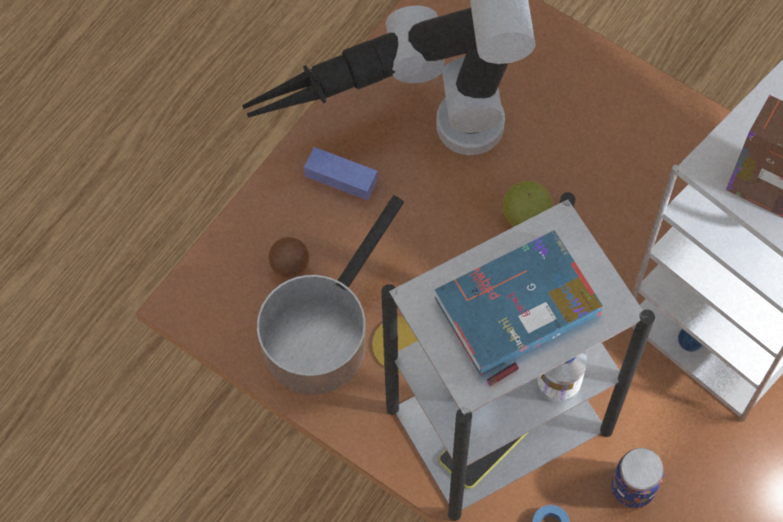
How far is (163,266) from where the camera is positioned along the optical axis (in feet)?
11.161

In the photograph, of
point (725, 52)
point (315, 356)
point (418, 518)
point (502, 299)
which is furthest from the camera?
point (725, 52)

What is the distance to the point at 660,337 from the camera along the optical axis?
2559mm

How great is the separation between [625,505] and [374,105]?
2.670ft

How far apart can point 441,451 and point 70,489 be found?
1026 mm

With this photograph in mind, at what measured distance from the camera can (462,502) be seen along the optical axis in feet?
8.069

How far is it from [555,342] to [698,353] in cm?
56.0

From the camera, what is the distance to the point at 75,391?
328.8 cm

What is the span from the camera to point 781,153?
1937 mm

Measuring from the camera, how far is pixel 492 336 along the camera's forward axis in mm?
2038

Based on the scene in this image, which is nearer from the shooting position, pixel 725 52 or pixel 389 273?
pixel 389 273

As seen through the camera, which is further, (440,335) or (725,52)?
(725,52)

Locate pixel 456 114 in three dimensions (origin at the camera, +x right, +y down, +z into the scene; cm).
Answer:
(10.6, -23.9, 259.7)

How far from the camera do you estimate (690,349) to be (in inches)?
99.31

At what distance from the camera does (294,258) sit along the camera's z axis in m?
2.572

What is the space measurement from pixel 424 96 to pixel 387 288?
0.743 meters

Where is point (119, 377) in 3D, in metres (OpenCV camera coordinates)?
(-0.565, 0.241, 3.299)
